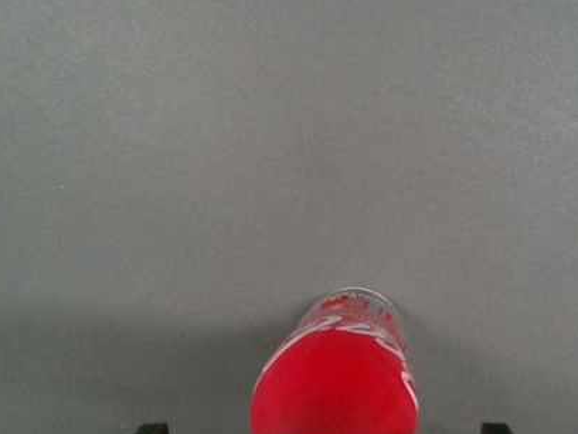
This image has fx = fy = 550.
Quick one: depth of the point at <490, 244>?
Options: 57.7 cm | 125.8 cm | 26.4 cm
26.4 cm
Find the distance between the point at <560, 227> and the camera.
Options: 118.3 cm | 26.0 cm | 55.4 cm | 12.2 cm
26.0 cm
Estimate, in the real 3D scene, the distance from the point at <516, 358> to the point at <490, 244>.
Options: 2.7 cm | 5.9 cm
5.9 cm
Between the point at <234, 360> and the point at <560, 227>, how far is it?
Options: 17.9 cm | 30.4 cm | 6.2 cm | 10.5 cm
17.9 cm
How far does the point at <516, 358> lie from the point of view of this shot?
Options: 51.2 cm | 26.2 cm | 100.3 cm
26.2 cm
